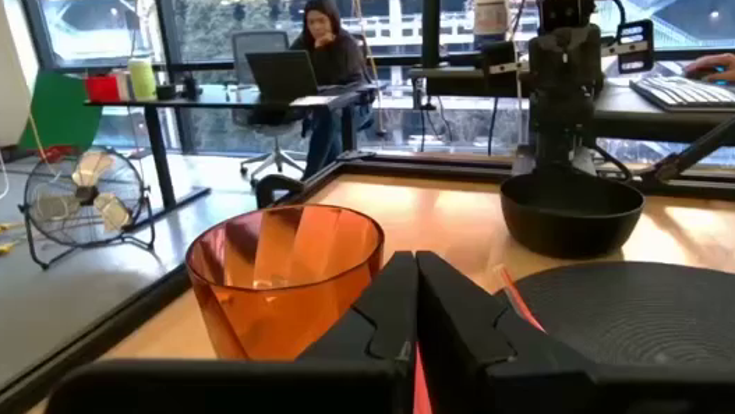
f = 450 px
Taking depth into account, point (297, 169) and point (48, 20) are 277 centimetres apart.
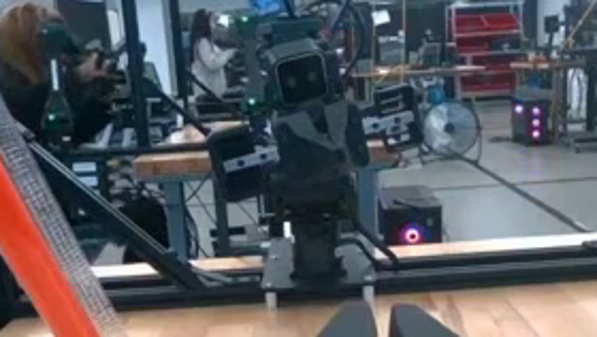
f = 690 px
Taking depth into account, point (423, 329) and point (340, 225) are 69 centimetres apart.
